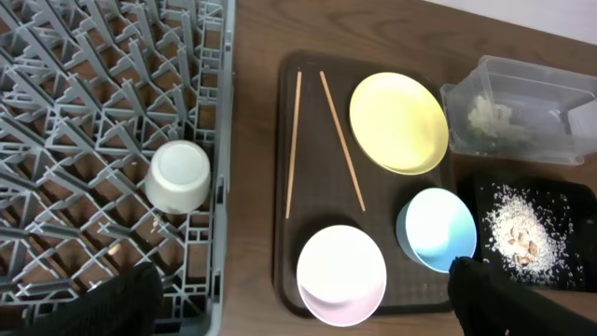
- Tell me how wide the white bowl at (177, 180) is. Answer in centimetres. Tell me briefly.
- Looks like 6.2 cm.
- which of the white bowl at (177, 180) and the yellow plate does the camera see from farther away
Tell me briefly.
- The yellow plate, it's more distant.
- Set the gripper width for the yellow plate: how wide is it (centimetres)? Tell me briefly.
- Maybe 18.6 cm.
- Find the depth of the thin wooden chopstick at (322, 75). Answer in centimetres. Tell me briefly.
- Somewhere near 50.9 cm.
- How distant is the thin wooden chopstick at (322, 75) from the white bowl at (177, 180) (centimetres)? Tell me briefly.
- approx 31.0 cm
